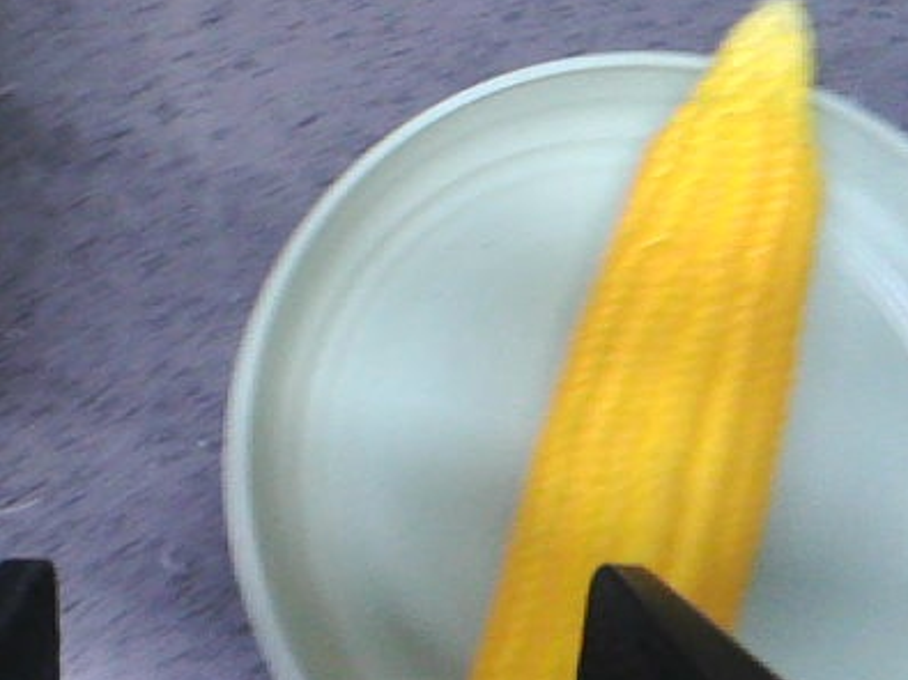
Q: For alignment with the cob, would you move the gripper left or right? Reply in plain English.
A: I'd say right.
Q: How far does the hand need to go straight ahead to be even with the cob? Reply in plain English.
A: Approximately 11.0cm.
